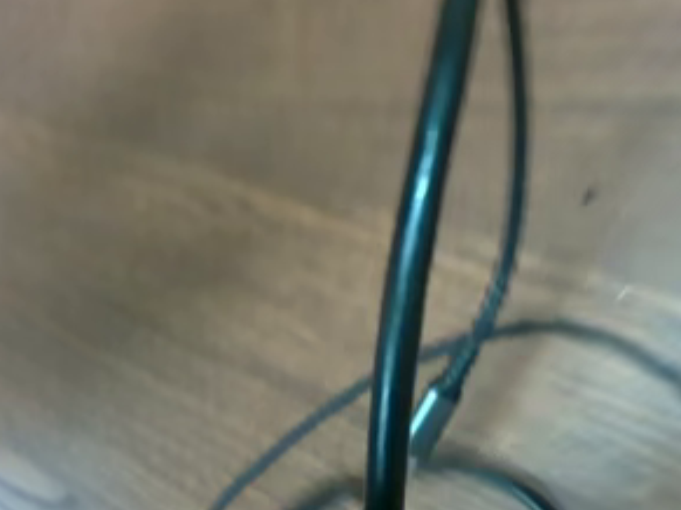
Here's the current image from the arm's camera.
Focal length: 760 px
Compare the depth of pixel x=399, y=71 and pixel x=644, y=66. Which is farther?

I'd go with pixel x=399, y=71.

Find the depth of pixel x=326, y=19. In cm, please.

That's 34.5 cm.

What's the distance from my viewpoint to pixel x=76, y=314? In cm, please.

About 38.3 cm from the camera.

Along the viewing direction, how far away is pixel x=122, y=78? In cm, please.

Pixel x=122, y=78 sits about 40.5 cm away.

